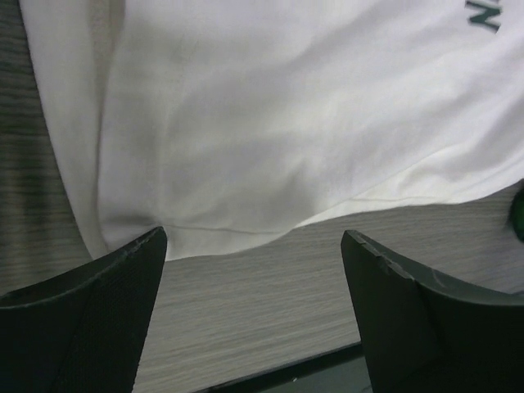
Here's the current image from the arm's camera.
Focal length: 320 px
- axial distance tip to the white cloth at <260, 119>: 0.045m
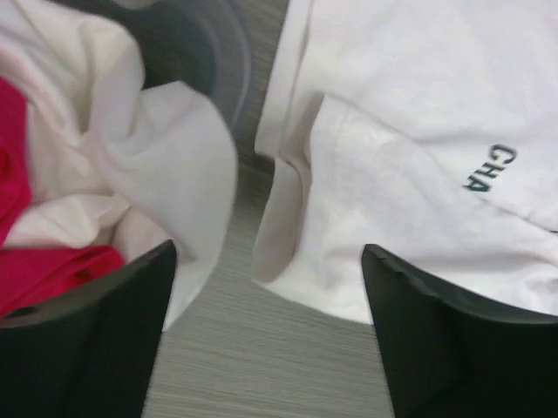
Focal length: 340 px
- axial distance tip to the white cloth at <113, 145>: 0.032m
